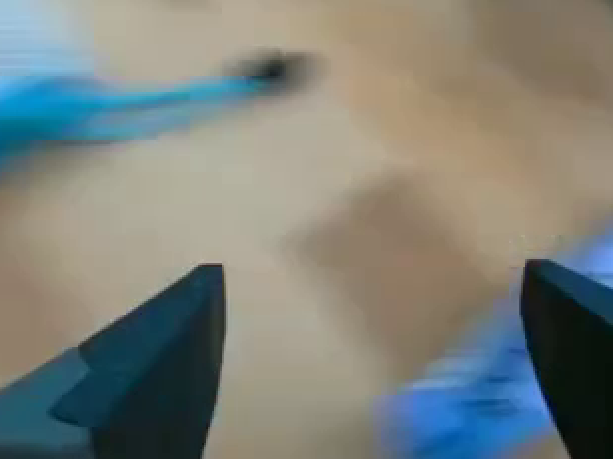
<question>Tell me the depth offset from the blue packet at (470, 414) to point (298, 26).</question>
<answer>Roughly 39 millimetres</answer>
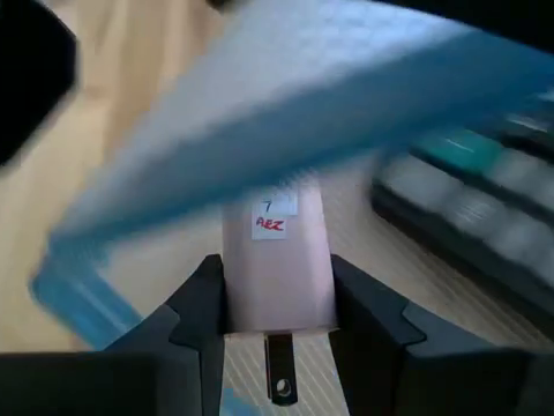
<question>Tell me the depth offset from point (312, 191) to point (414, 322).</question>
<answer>Roughly -27 millimetres</answer>
